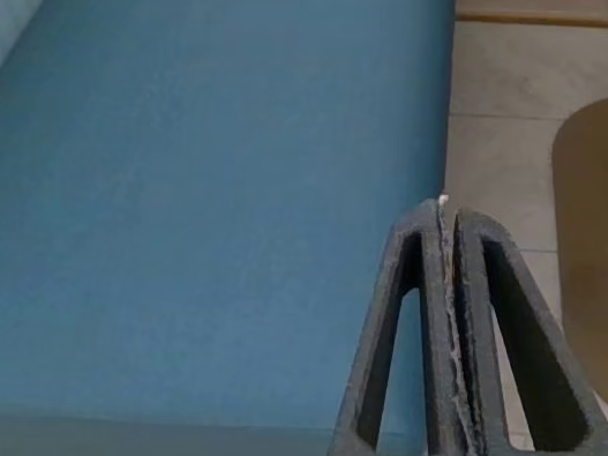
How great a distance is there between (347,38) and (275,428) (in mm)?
444

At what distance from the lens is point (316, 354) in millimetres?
562

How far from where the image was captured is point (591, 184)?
1.260m

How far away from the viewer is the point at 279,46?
80.9cm

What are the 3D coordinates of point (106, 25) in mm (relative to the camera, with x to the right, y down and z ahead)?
(-216, -224, 872)

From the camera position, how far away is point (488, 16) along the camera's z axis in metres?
1.602

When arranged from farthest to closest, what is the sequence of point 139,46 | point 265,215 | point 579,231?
point 579,231 → point 139,46 → point 265,215

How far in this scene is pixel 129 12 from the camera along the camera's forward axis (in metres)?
0.886

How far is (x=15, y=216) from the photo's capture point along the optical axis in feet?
2.266

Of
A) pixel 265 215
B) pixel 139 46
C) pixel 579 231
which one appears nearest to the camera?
pixel 265 215

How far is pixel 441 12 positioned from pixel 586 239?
20.93 inches

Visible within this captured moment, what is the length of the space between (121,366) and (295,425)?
0.142 m

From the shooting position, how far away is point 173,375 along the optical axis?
56.4 cm

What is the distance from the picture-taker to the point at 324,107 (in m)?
0.738

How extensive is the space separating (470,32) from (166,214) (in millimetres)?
1096

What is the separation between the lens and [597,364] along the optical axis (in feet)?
3.425

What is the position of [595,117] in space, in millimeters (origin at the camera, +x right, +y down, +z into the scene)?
(548, -206, 1362)

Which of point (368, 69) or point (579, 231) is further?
point (579, 231)

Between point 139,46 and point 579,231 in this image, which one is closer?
point 139,46

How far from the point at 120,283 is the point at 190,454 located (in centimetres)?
14.9

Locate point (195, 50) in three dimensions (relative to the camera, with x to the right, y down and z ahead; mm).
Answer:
(-112, -188, 823)

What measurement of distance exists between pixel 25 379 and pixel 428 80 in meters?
0.458
